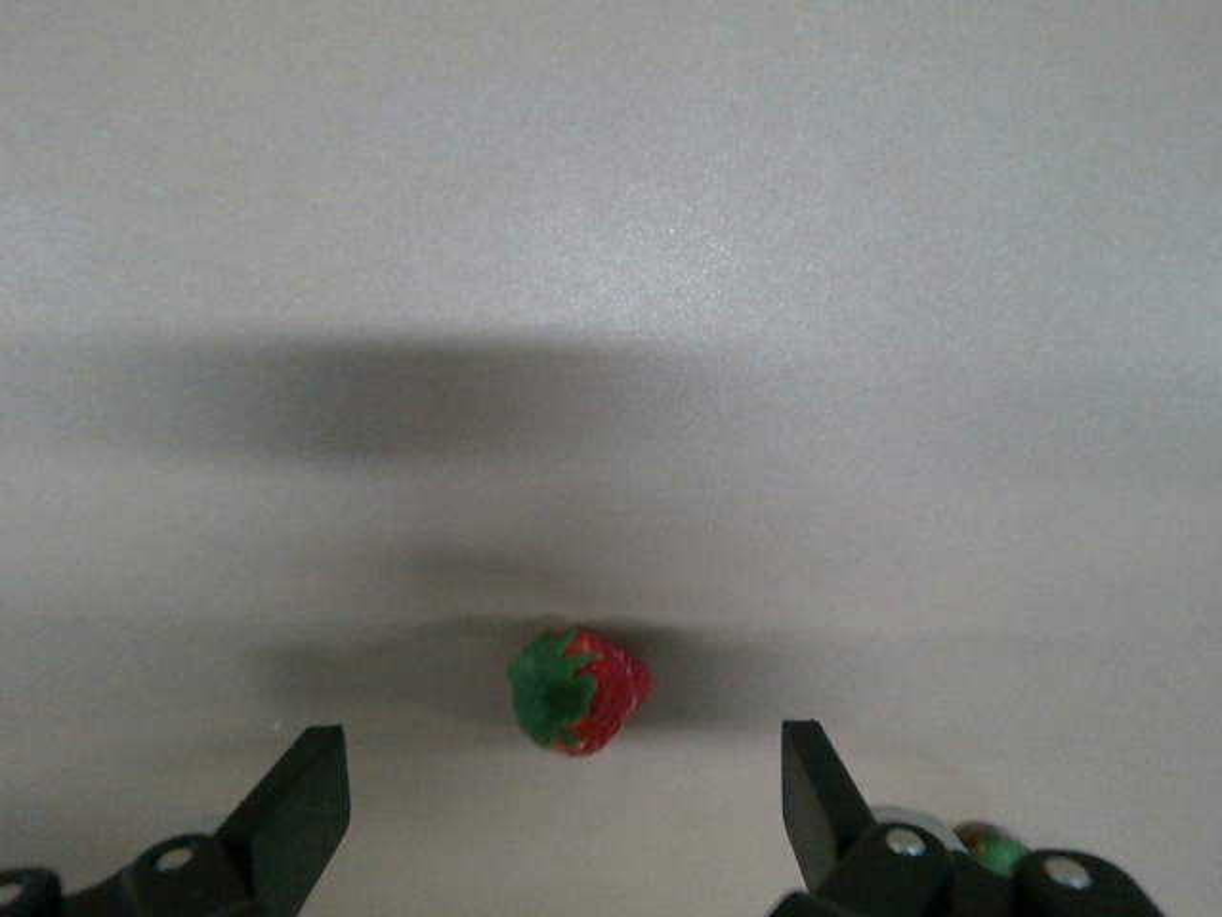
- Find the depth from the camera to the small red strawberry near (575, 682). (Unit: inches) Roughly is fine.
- The depth of the small red strawberry near (575, 682) is 7 in.
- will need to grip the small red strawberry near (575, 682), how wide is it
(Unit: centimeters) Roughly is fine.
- The width of the small red strawberry near (575, 682) is 3 cm.
